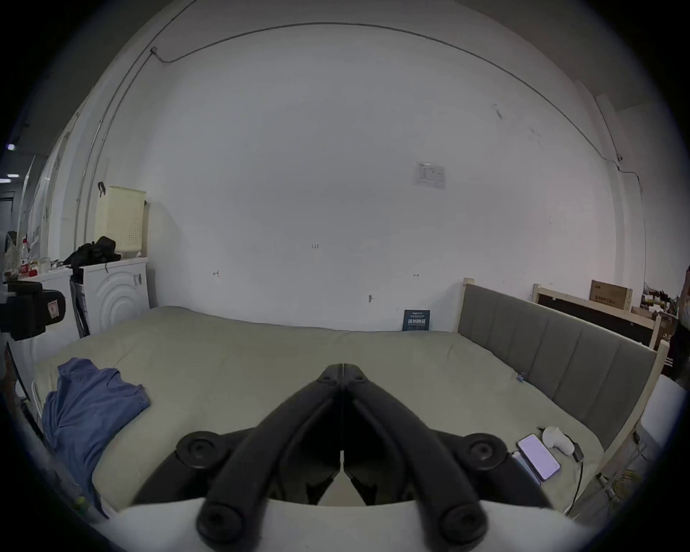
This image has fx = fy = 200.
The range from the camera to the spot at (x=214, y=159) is 104 cm.
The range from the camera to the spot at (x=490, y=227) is 118 cm.
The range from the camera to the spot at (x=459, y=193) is 114 cm.
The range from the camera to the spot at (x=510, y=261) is 121 cm.
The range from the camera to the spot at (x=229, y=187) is 108 cm.
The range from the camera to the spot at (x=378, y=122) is 106 cm.
